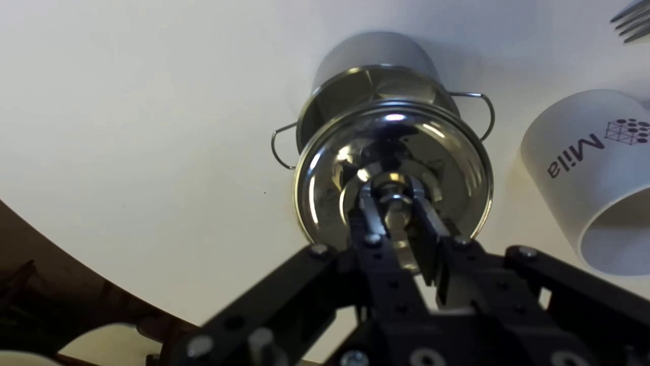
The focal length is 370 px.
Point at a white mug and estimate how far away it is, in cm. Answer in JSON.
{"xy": [585, 144], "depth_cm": 22.4}
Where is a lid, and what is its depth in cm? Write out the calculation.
Pixel: (402, 138)
Edges: (294, 180), (489, 163)
Span in pixels = √((489 - 294)² + (180 - 163)²) = 196 px
Actual span ≈ 9.7 cm
Depth = focal length × actual span / span in pixels = 370 × 9.7 / 196 = 18.3 cm
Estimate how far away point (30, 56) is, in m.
0.286
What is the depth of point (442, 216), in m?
0.193
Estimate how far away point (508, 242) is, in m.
0.359
